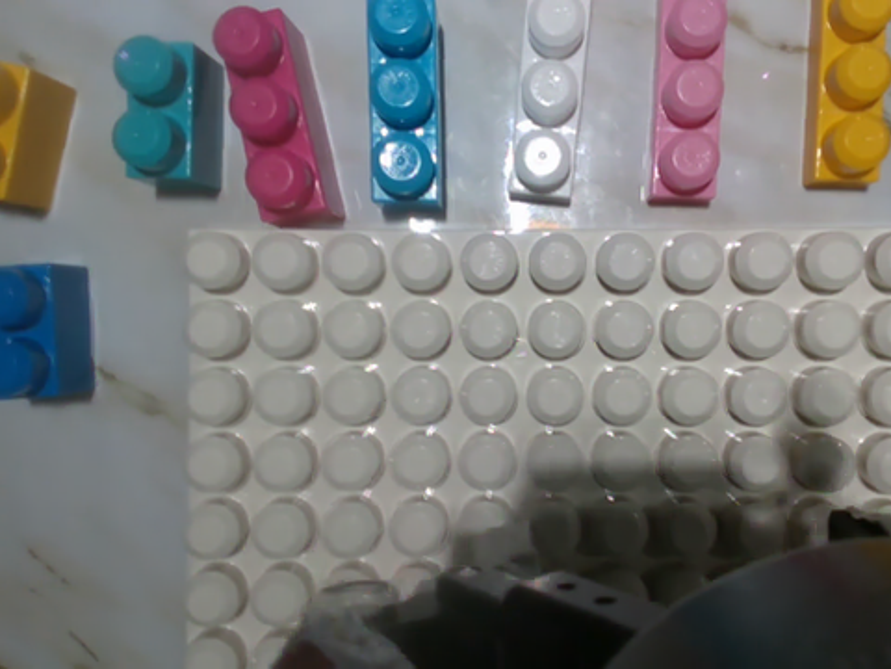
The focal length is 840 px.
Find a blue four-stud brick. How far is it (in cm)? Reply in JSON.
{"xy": [394, 175], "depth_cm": 36.8}
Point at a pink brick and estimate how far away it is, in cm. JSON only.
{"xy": [290, 177], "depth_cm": 36.8}
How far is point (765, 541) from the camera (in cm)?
39.6
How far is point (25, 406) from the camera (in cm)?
42.4
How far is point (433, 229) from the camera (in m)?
0.424
